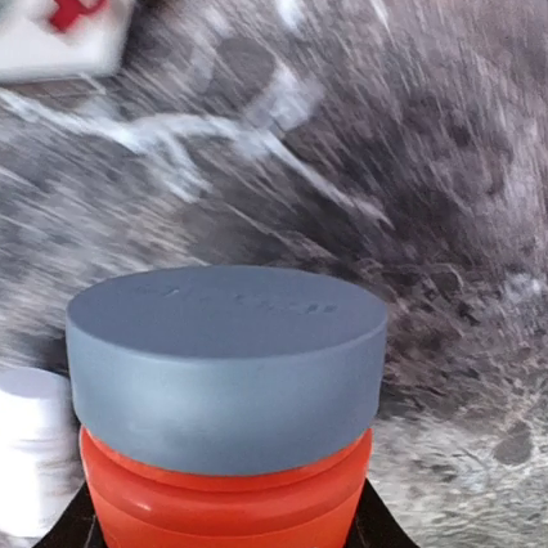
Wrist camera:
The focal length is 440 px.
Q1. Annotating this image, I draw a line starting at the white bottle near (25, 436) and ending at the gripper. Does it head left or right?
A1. right

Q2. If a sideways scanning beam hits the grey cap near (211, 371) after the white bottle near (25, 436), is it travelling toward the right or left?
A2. right

